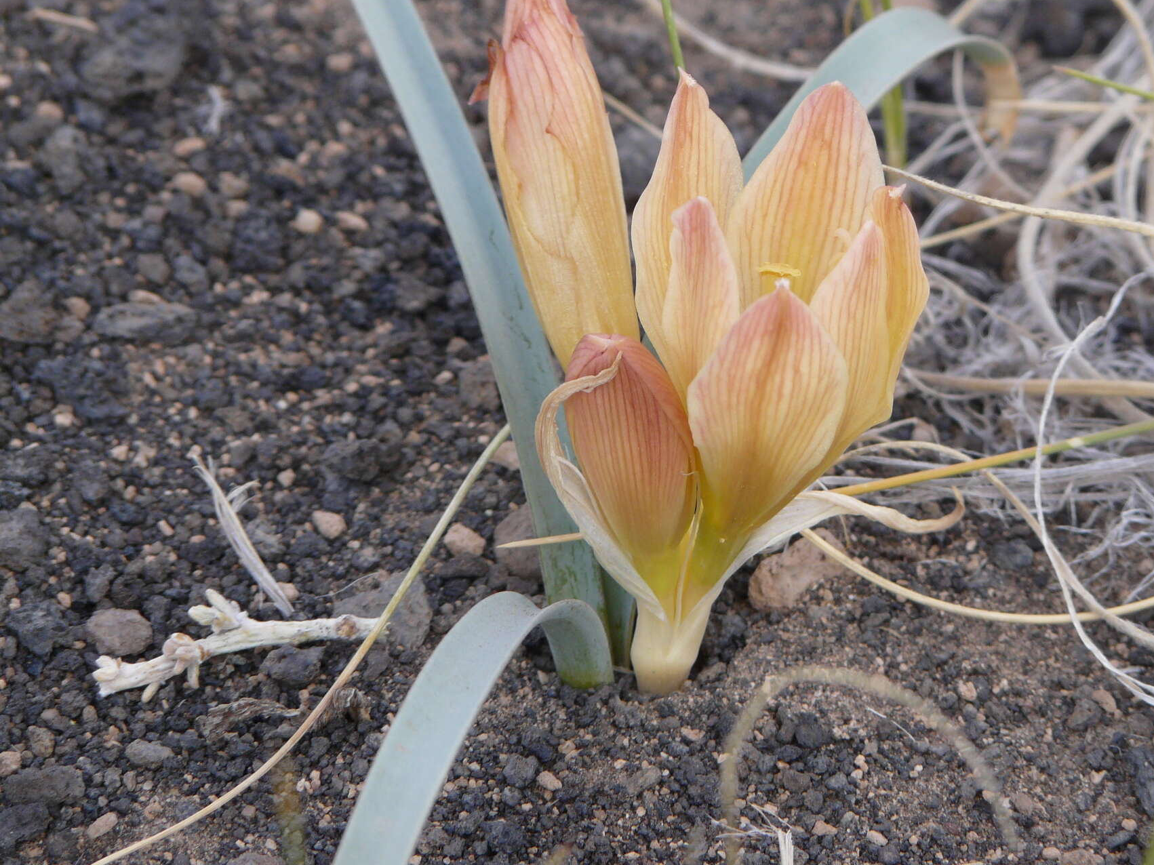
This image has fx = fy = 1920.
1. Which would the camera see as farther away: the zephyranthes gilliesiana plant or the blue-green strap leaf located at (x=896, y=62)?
The blue-green strap leaf is further away.
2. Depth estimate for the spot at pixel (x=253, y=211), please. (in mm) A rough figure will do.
217 millimetres or so.
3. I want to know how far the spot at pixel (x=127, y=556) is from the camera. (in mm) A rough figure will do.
Close to 184 millimetres.
